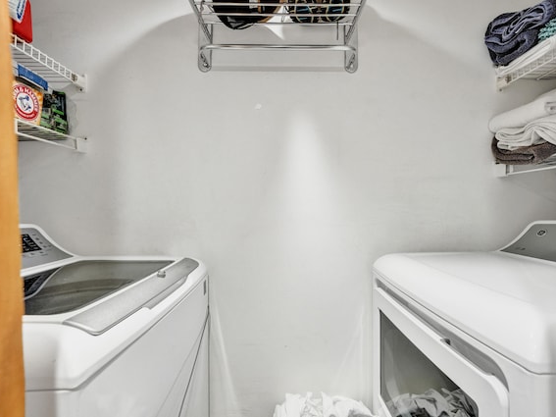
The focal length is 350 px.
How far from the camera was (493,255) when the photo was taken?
1137 millimetres

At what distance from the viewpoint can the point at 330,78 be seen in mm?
1293

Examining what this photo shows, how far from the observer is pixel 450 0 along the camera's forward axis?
1.30 m

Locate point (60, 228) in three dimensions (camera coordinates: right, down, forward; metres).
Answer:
(-0.81, 0.07, 1.30)

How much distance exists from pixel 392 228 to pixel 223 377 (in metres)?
0.85

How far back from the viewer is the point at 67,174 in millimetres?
1303

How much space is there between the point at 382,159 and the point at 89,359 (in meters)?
1.12

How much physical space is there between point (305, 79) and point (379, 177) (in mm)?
458

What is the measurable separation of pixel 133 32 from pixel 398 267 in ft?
4.08

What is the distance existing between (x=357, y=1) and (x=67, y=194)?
124 cm

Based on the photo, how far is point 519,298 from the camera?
1.97ft

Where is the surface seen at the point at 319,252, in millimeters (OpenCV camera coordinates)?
(156, 166, 1311)

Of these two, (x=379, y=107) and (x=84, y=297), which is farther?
(x=379, y=107)

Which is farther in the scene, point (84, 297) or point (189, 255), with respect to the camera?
point (189, 255)

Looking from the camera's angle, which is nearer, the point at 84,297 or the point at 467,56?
the point at 84,297

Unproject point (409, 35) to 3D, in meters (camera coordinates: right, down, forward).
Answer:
(0.49, -0.65, 1.30)

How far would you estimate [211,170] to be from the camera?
4.27ft

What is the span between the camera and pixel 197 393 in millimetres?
1125

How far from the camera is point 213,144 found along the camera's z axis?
1.30 m

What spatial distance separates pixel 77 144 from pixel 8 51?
1.01m

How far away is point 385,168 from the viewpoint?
131 centimetres
